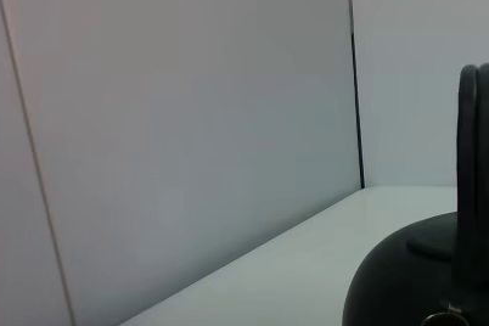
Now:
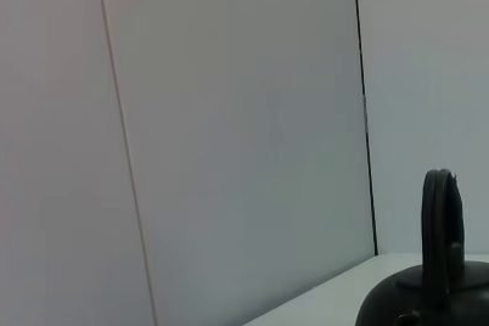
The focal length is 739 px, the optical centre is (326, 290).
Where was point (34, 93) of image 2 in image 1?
out of view
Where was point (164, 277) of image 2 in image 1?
[75, 224]
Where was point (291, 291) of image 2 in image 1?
[256, 237]
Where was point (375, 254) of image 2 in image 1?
[361, 187]
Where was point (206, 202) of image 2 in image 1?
[135, 118]
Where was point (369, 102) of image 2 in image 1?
out of view
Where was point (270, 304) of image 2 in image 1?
[228, 255]
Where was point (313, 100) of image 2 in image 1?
out of view
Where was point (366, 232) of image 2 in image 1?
[350, 161]
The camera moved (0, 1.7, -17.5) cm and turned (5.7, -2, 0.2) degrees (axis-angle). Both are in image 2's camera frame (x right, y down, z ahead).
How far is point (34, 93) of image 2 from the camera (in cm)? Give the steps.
Same point in image 1: out of view, so can't triangulate
Estimated depth ≈ 53.5 cm
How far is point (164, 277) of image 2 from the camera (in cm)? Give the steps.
Same point in image 1: (75, 224)
Lens distortion: small
With the camera's turn undone = (75, 224) rotated by (-5.7, 2, -0.2) degrees = (104, 299)
Shift in x = 104 − 164 = -60 px
Pixels from centre = 104 − 326 = -222 px
Depth = (focal length × move right − pixels from centre × move ahead) ÷ shift = (739 × 0 − (-222) × (-17.5)) ÷ (-60) = (0 − 3885) ÷ (-60) = -3885 ÷ (-60) = 64.8 cm
